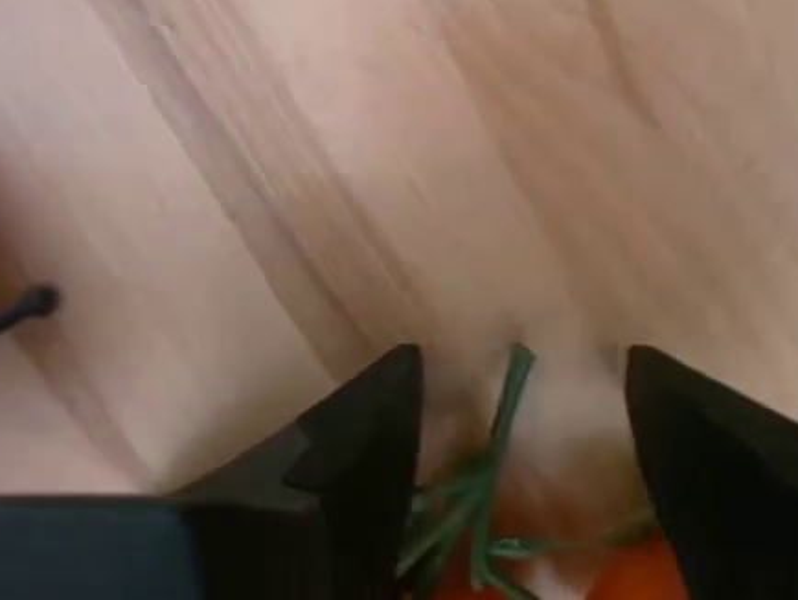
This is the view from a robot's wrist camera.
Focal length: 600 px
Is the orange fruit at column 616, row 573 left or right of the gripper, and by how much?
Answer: Right by 18 millimeters.
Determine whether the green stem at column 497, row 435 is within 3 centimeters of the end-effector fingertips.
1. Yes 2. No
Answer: 1
